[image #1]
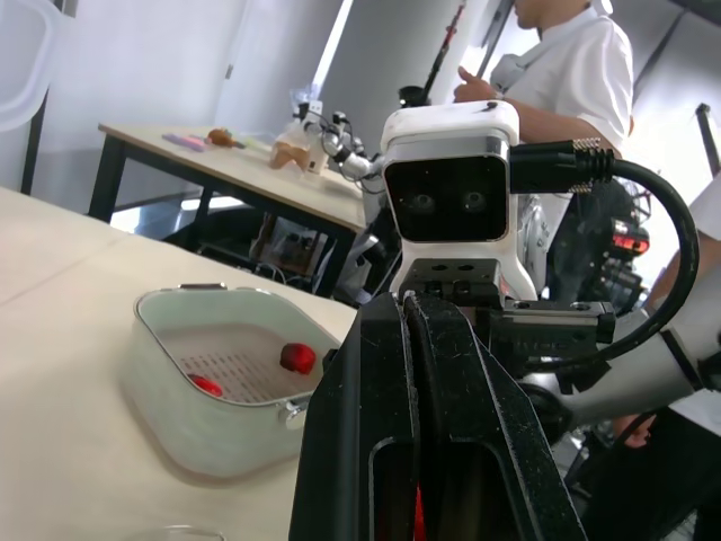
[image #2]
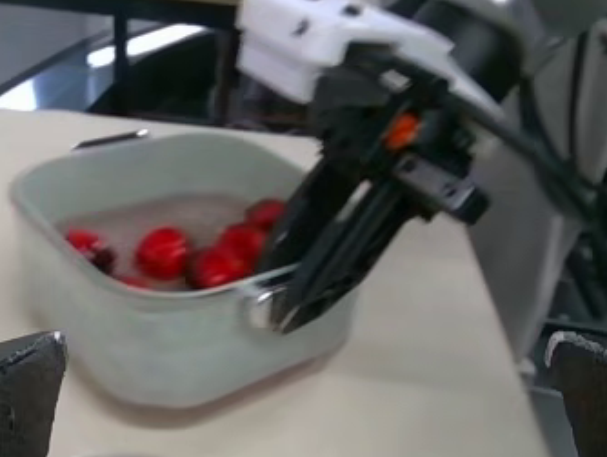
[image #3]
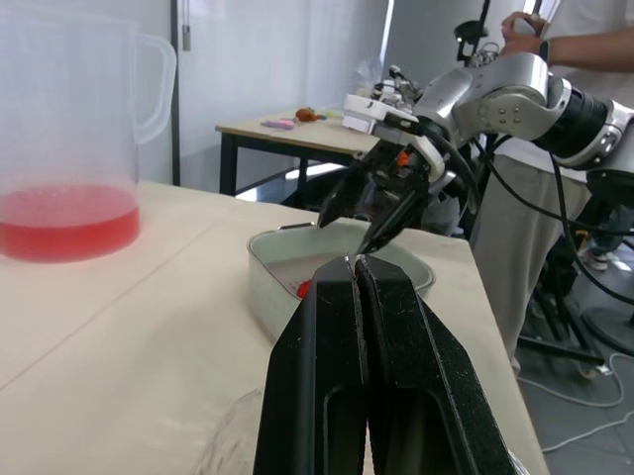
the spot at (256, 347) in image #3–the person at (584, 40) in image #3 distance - 94 cm
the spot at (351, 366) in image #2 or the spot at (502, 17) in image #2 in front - The spot at (502, 17) in image #2
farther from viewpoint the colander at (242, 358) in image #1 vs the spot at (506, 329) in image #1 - The colander at (242, 358) in image #1
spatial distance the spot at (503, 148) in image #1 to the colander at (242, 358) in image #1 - 32 cm
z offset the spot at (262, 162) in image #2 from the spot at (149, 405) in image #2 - 12 cm
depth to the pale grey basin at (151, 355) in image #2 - 29 cm
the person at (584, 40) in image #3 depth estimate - 82 cm
